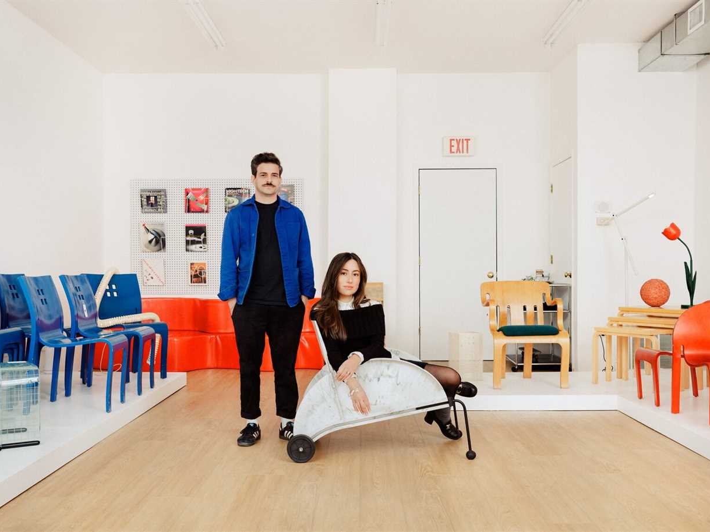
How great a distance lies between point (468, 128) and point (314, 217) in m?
1.98

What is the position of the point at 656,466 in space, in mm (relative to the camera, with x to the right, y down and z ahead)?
(1488, 991, 2907)

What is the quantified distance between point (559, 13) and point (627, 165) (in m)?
1.63

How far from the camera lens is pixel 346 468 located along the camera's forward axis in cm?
288

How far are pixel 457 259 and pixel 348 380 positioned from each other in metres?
3.79

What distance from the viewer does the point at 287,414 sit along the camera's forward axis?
3387 mm

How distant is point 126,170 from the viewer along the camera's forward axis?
6.59 metres

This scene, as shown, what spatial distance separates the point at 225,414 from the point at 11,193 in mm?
2669

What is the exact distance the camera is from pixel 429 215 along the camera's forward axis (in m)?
6.51

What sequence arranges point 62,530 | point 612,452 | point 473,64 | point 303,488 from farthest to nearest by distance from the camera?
point 473,64 → point 612,452 → point 303,488 → point 62,530

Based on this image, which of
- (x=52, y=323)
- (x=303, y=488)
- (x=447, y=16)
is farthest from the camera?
(x=447, y=16)

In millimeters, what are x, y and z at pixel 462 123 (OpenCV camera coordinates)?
(1198, -1582, 6531)

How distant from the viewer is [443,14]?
16.5 feet

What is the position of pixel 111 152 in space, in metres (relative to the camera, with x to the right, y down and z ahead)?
(-2.74, -1.27, 6.59)

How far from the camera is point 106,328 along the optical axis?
4798mm

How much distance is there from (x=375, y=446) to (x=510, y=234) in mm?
3860

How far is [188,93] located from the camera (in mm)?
6572

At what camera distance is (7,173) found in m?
4.81

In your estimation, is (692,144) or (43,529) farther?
(692,144)

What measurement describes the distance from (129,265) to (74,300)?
2702mm

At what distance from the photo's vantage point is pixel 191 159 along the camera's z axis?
6.58m

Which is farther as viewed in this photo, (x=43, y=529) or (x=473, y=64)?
(x=473, y=64)

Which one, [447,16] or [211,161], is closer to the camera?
[447,16]
